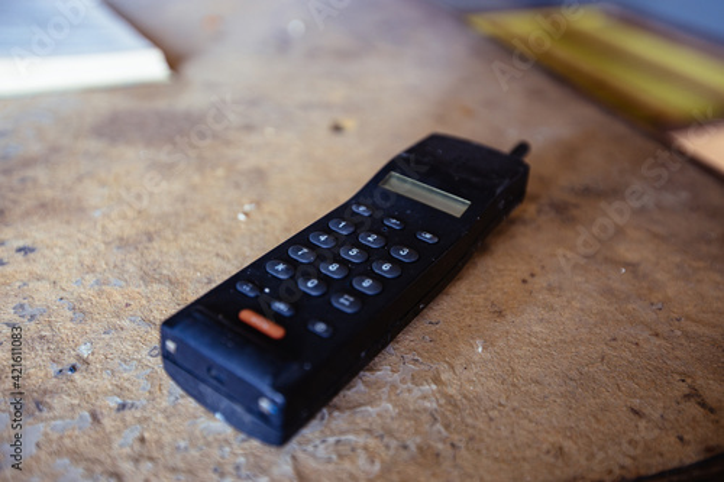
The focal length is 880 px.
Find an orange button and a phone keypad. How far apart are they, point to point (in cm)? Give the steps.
Orange button: pixel (262, 324), depth ≈ 33.1 cm
Phone keypad: pixel (336, 268), depth ≈ 36.1 cm
Gap in the image plane ≈ 3.4 cm
Depth gap = 36.1 − 33.1 = 3.0 cm
Distance = √(gap in the image plane² + depth gap²) = √(3.4² + 3.0²) = 4.5 cm
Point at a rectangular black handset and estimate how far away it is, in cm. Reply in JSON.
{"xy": [341, 288], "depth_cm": 35.4}
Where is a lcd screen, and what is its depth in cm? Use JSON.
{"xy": [424, 194], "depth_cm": 41.2}
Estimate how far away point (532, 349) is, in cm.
36.9
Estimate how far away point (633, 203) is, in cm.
47.9
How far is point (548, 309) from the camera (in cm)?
39.1
